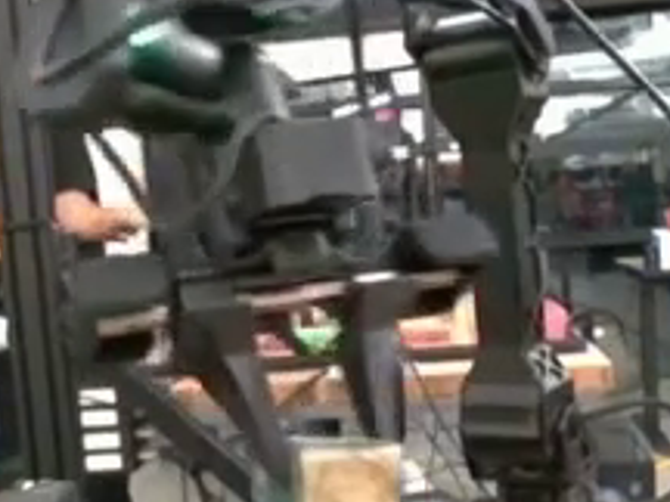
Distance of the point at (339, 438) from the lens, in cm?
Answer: 44.2cm
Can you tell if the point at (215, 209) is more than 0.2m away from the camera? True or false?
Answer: true
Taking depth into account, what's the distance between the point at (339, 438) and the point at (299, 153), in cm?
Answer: 12.7cm
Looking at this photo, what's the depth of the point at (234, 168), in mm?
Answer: 438mm
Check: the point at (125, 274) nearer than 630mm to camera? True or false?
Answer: true
